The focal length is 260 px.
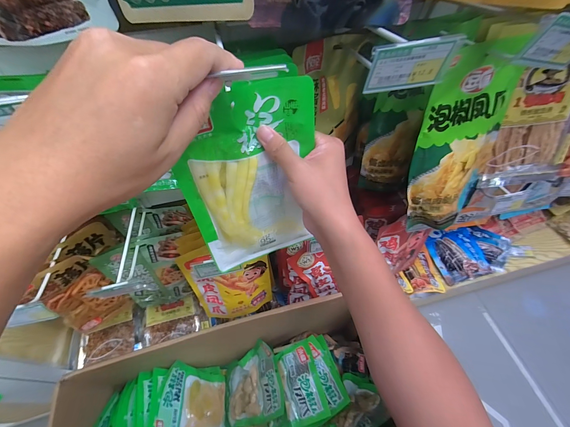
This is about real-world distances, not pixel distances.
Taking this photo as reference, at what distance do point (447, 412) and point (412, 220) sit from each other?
0.910 ft

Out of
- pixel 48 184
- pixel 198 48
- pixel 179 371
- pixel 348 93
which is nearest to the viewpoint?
pixel 48 184

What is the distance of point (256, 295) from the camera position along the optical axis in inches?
23.81

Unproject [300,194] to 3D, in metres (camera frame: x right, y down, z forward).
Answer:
(0.015, -0.018, 0.248)

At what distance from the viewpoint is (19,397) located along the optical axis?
58.2 cm

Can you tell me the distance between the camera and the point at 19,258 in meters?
0.12

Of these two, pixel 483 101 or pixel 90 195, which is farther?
pixel 483 101

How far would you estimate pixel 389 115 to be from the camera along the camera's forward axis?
1.365 feet

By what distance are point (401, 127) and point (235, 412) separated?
721 mm

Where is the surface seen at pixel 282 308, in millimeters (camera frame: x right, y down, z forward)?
(-4, 191, 518)

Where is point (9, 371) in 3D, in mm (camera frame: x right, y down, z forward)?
(-607, 348, 567)

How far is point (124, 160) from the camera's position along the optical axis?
5.20 inches

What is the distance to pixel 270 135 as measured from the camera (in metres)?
0.26

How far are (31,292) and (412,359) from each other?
59.3cm

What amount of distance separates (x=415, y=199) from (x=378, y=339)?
23.9 cm

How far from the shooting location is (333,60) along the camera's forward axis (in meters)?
0.37

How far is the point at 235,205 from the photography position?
301 mm

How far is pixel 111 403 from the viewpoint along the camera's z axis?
54.0 centimetres

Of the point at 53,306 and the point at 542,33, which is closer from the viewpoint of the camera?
the point at 542,33

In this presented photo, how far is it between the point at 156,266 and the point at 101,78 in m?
0.49

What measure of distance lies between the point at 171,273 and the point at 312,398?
429 millimetres

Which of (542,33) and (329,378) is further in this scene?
(329,378)

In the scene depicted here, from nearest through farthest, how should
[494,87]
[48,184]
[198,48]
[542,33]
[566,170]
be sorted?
1. [48,184]
2. [198,48]
3. [542,33]
4. [494,87]
5. [566,170]
